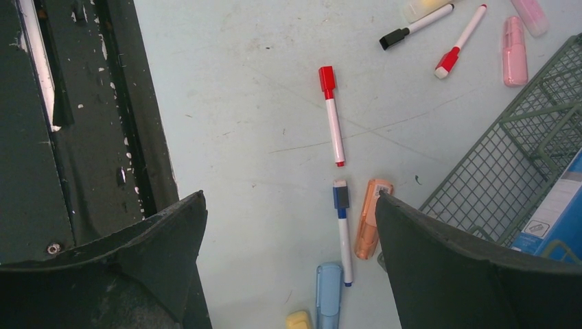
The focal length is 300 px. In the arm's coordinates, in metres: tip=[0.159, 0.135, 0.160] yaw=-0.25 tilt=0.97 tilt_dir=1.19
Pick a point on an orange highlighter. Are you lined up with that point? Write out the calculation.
Orange highlighter: pixel (366, 241)
Where the gripper would land if it went straight down: (261, 190)
Gap right in the picture ≈ 0.108 m
Gap up in the picture ≈ -0.052 m
Picture right, in the arm's axes = (cos(yaw), sin(yaw)) = (cos(-0.25), sin(-0.25)) = (0.969, -0.247)
Picture up, in the arm's axes = (-sin(yaw), cos(yaw)) = (0.247, 0.969)
Move = gap right × picture right + gap up × picture up = 0.108 × (0.969, -0.247) + (-0.052) × (0.247, 0.969) = (0.092, -0.077) m
Target = tip + move = (0.159, 0.135) + (0.092, -0.077) = (0.251, 0.058) m
Distance to move = √(0.092² + (-0.077)²) = 0.120 m
Lined up (within 0.02 m)? 0.120 ≥ 0.02, so no
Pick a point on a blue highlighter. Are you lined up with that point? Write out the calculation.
Blue highlighter: pixel (328, 298)
Where the gripper would land if it went straight down: (261, 190)
Gap right in the picture ≈ 0.067 m
Gap up in the picture ≈ -0.107 m
Picture right, in the arm's axes = (cos(yaw), sin(yaw)) = (cos(-0.25), sin(-0.25)) = (0.969, -0.247)
Picture up, in the arm's axes = (-sin(yaw), cos(yaw)) = (0.247, 0.969)
Move = gap right × picture right + gap up × picture up = 0.067 × (0.969, -0.247) + (-0.107) × (0.247, 0.969) = (0.038, -0.120) m
Target = tip + move = (0.159, 0.135) + (0.038, -0.120) = (0.197, 0.015) m
Distance to move = √(0.038² + (-0.120)²) = 0.126 m
Lined up (within 0.02 m)? 0.126 ≥ 0.02, so no
